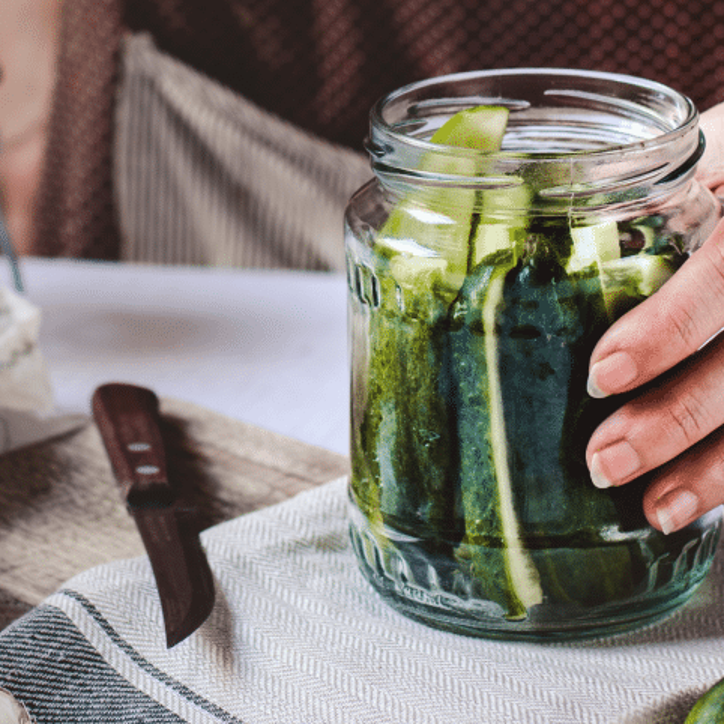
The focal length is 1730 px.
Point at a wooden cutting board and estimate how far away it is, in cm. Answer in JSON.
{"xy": [66, 521], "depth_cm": 53.3}
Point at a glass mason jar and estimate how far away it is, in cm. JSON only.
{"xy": [512, 349], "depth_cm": 41.3}
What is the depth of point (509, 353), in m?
0.41
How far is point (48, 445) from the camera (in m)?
0.58
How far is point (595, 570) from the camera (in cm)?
43.1
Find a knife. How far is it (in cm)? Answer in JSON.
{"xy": [153, 503], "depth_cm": 50.5}
